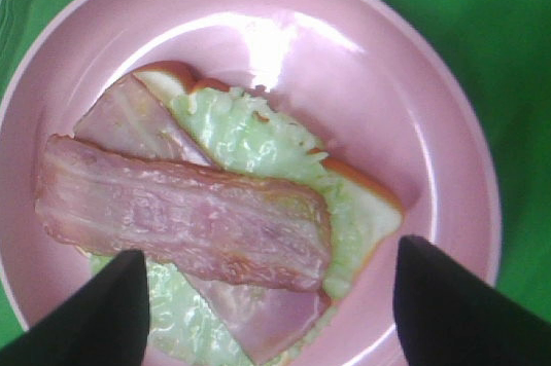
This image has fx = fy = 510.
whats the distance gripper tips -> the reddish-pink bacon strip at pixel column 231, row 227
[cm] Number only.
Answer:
8.0
